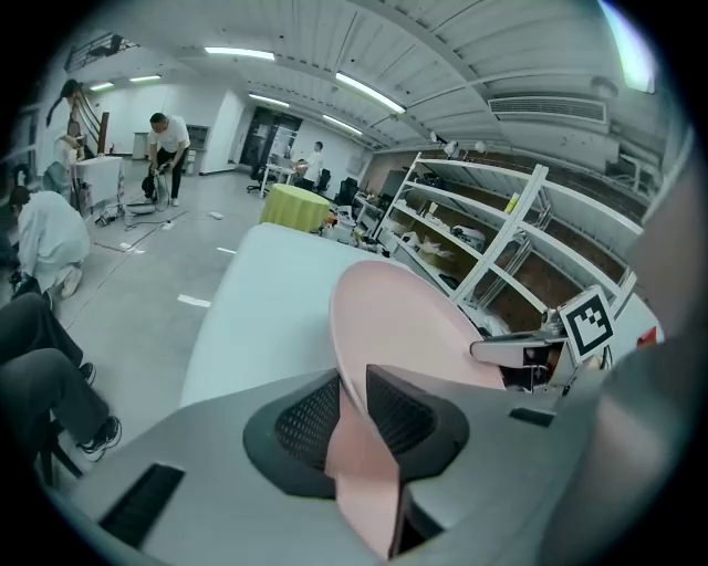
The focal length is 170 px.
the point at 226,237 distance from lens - 167.3 centimetres
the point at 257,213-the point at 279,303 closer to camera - the point at 279,303
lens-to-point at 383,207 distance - 402.1 centimetres
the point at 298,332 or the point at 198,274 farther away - the point at 198,274
